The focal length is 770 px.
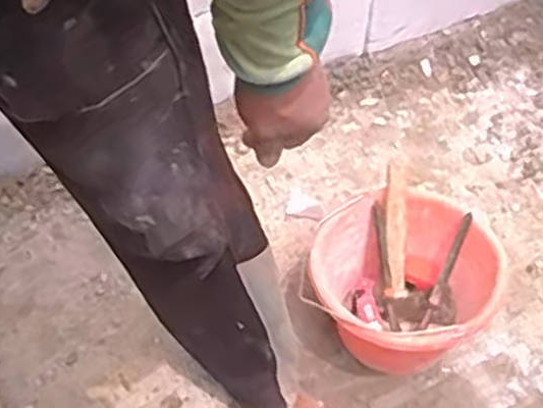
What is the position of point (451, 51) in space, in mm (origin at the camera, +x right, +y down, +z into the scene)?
(331, -280, 1403)

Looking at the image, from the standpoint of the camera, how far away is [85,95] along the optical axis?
0.524 m

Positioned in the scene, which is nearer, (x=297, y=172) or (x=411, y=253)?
(x=411, y=253)

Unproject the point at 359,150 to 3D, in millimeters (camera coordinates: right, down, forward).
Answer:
(147, -90, 1286)

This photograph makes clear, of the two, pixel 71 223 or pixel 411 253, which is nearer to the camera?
pixel 411 253

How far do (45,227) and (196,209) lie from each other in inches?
24.64

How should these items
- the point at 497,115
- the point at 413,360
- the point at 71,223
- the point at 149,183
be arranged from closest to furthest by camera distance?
the point at 149,183, the point at 413,360, the point at 71,223, the point at 497,115

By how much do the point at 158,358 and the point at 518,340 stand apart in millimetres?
497

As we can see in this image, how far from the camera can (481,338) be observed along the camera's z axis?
1.064 metres

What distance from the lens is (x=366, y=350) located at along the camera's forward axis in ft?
3.333

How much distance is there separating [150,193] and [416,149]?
0.767m

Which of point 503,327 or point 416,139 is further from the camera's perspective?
point 416,139

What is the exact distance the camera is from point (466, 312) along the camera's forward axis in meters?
1.044

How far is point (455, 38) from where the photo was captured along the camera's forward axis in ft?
4.652

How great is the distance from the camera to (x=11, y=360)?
1037 millimetres

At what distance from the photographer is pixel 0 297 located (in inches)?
43.25

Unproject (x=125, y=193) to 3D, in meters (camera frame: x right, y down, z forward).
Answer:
(-0.112, -0.008, 0.593)

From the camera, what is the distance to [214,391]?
1.014 meters

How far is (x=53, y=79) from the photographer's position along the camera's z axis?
1.658 ft

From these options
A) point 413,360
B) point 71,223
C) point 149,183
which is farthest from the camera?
point 71,223

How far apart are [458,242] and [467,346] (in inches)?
6.11

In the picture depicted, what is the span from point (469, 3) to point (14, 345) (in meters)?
0.983

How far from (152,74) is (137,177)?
0.082m
